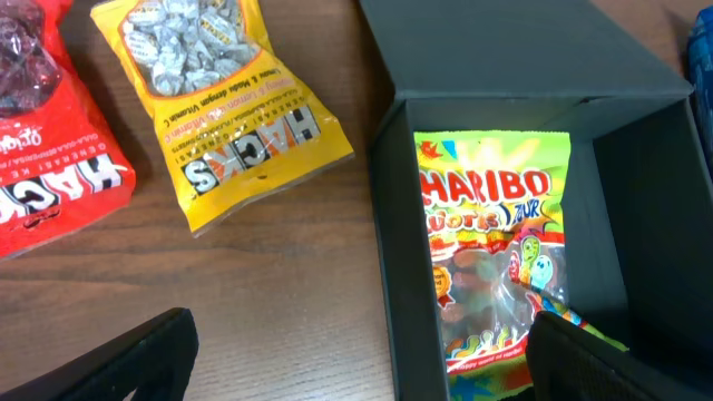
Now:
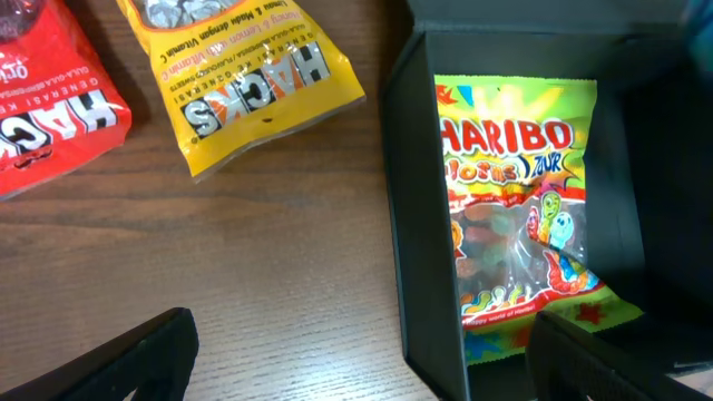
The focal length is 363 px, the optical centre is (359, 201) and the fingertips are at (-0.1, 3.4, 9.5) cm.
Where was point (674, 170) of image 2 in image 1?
[646, 215]
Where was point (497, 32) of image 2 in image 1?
[472, 98]
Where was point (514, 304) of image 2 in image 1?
[502, 348]
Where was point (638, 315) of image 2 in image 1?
[623, 351]
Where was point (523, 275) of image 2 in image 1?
[508, 318]
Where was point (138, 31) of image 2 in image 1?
[144, 98]
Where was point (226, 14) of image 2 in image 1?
[224, 83]
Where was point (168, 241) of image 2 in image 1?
[167, 293]
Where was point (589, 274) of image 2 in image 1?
[572, 314]
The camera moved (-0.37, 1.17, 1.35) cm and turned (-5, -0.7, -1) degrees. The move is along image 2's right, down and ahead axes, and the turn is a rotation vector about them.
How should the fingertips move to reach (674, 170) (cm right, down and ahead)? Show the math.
Same point in image 1: (646, 215)
Lens distortion: small
Without the rotation = (646, 215) rotated by (5, 0.7, 1) degrees = (653, 188)
Parallax in x = 653 - 674 = -21 px
Pixels from centre = 653 - 359 = 294 px
Depth = (focal length * move right - pixels from centre * move ahead) / parallax = (363 * (-0.37) - 294 * 1.35) / (-21) = (-134.31 - 396.9) / (-21) = -531.21 / (-21) = 25.3 cm
Right of the camera ~ 22.3 cm
Down from the camera ~ -2.2 cm
Offset = (right, down, depth) - fingertips = (22.3, -2.2, 25.3) - (-0.1, 3.4, 9.5) = (22.4, -5.6, 15.8) cm
If I closed now, would that point be between the fingertips? no
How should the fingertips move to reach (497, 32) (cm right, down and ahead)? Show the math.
Same point in image 1: (472, 98)
Lens distortion: small
Without the rotation = (472, 98) rotated by (5, 0.7, 1) degrees = (482, 64)
Parallax in y = 64 - 32 = 32 px
Pixels from centre = 64 - 201 = -137 px
Depth = (focal length * move down - pixels from centre * move ahead) / parallax = (363 * 1.17 - (-137) * 1.35) / 32 = (424.71 - (-184.95)) / 32 = 609.66 / 32 = 19.1 cm
Right of the camera = (x - centre x) * depth / focal length = (497 - 359) * 19.1 / 363 = 7.3 cm
Down from the camera = (y - centre y) * depth / focal length = (32 - 201) * 19.1 / 363 = -8.9 cm
Offset = (right, down, depth) - fingertips = (7.3, -8.9, 19.1) - (-0.1, 3.4, 9.5) = (7.4, -12.3, 9.6) cm
If I closed now, would that point be between the fingertips? no
